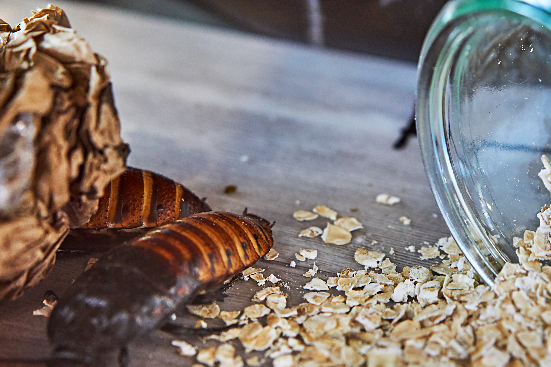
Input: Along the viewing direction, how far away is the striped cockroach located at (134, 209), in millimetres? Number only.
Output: 177
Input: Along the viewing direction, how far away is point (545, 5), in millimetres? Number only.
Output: 132
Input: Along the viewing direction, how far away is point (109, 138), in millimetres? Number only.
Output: 144
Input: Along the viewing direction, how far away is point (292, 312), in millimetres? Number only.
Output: 163
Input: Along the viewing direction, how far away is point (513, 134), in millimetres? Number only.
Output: 169
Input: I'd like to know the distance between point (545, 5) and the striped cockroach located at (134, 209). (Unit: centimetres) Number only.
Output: 11.3
